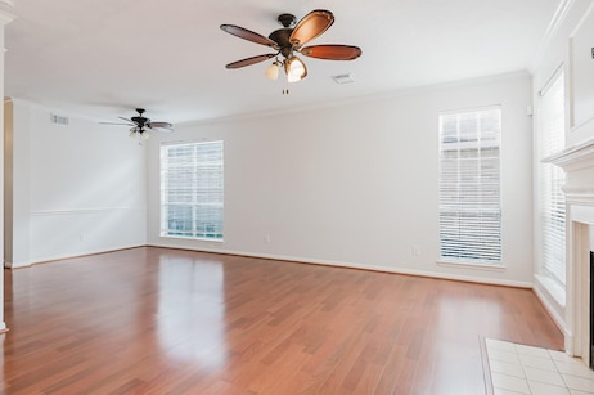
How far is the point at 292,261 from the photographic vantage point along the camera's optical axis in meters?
6.10

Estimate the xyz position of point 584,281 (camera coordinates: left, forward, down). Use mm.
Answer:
(-2065, 2705, 599)

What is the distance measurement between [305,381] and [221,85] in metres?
3.86

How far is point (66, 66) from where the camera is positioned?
3865mm

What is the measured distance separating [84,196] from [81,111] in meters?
1.63

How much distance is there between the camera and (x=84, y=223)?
21.2 ft

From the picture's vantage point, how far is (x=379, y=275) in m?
5.16

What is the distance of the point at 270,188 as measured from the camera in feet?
20.8

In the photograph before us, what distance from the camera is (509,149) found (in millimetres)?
4613

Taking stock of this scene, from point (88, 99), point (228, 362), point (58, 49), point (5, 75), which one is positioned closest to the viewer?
point (228, 362)

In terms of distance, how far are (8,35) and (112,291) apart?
2932 millimetres

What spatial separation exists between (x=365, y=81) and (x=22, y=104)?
5409 millimetres

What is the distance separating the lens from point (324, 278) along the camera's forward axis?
4975 millimetres

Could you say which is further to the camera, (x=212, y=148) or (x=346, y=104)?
(x=212, y=148)

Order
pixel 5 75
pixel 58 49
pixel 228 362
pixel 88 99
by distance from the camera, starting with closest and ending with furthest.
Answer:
pixel 228 362
pixel 58 49
pixel 5 75
pixel 88 99

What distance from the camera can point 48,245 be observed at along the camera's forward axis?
5.83 meters

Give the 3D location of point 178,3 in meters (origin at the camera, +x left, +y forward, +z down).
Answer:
(0.94, 2.61, -1.52)

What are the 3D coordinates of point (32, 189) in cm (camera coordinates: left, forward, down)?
(451, 561, -13)

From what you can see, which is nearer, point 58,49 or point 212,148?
point 58,49

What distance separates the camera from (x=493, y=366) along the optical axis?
102 inches

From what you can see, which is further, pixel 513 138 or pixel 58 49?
pixel 513 138

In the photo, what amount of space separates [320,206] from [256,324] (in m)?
2.97

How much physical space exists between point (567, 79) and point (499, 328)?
7.10ft
